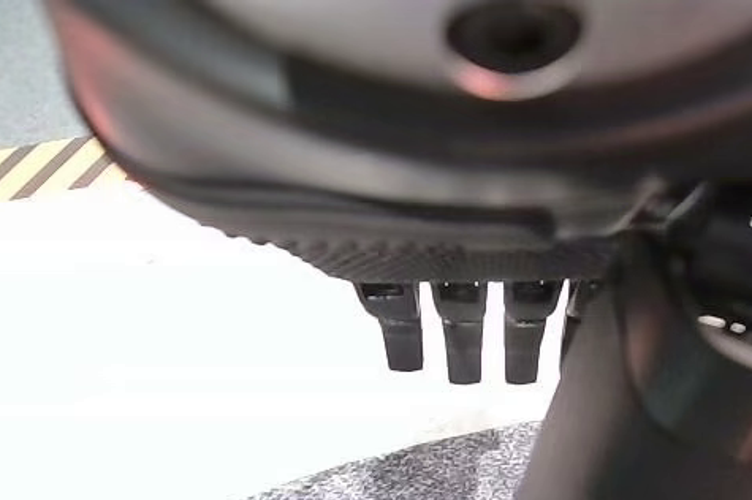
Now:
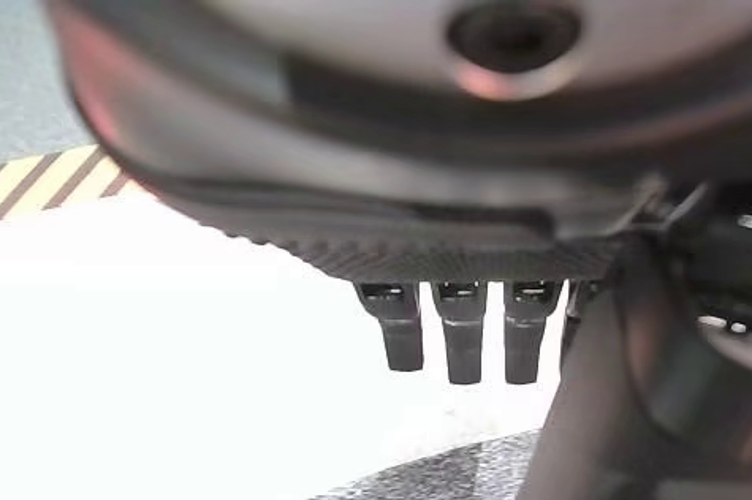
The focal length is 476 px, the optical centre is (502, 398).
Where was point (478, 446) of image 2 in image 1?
[442, 443]
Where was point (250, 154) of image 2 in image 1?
on the gripper
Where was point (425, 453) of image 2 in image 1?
[389, 449]
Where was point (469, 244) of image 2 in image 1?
on the gripper
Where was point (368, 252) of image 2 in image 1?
on the gripper
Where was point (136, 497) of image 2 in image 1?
[83, 486]
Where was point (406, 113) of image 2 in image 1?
on the gripper
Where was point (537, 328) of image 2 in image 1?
on the gripper
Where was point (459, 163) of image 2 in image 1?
on the gripper
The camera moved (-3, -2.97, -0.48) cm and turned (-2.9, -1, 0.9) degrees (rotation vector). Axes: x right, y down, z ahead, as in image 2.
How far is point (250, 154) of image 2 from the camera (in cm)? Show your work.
In image 1: it moves with the camera, so can't triangulate
Depth ≈ 5.0 cm
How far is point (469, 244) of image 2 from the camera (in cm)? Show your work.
In image 1: it moves with the camera, so can't triangulate
Depth ≈ 6.7 cm
